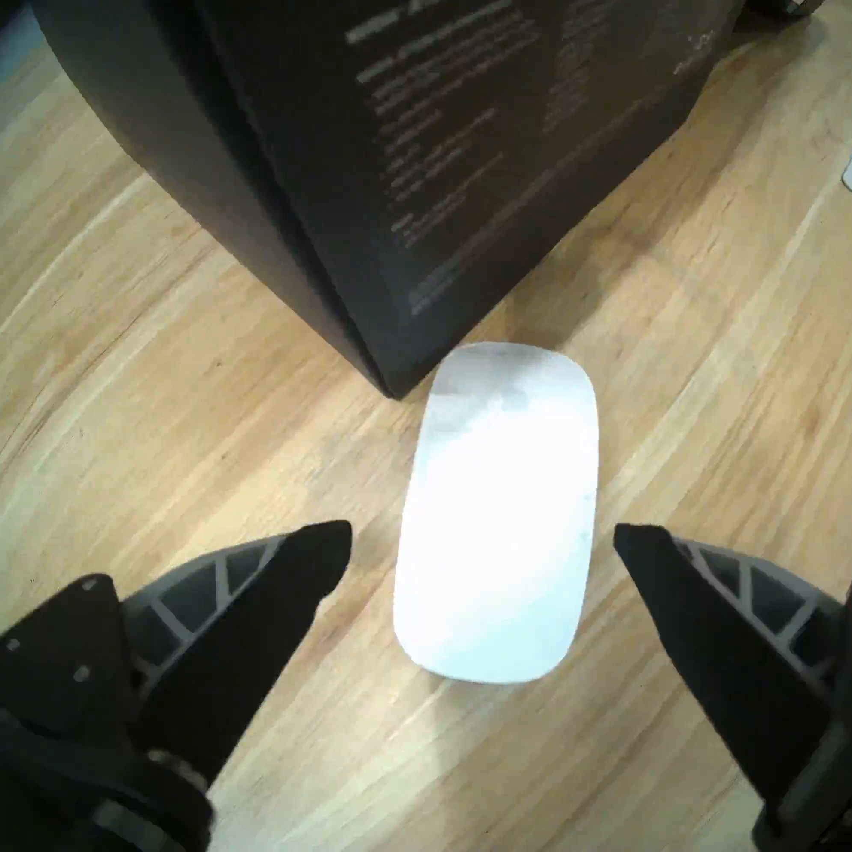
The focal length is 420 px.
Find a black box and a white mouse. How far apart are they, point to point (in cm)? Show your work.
Black box: at (389, 158), depth ≈ 6.2 cm
White mouse: at (496, 537), depth ≈ 12.4 cm
Gap across the image ≈ 7.9 cm
Depth gap = 12.4 − 6.2 = 6.2 cm
Total distance = √(gap across the image² + depth gap²) = √(7.9² + 6.2²) = 10.0 cm
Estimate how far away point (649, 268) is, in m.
0.169
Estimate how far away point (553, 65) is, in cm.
7.5
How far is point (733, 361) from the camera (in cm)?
15.9
